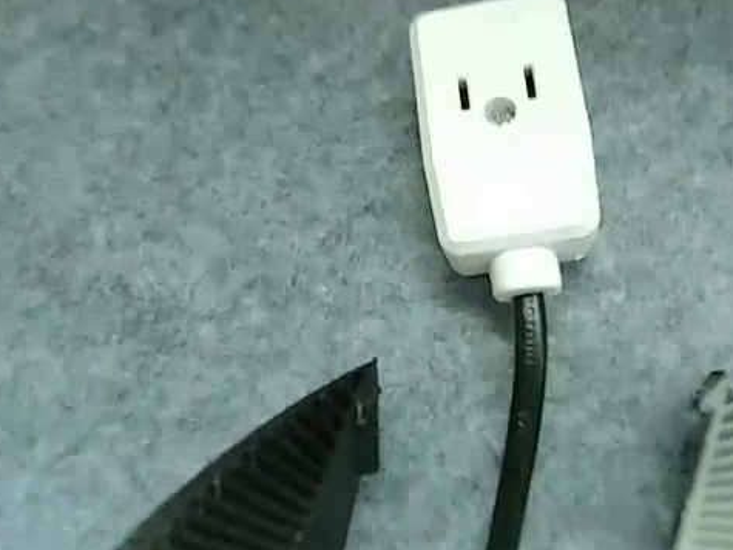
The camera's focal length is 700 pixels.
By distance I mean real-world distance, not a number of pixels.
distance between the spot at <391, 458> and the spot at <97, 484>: 6 centimeters
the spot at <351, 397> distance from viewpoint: 12 centimeters
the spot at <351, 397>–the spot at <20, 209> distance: 10 centimeters
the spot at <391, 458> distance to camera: 13 centimeters
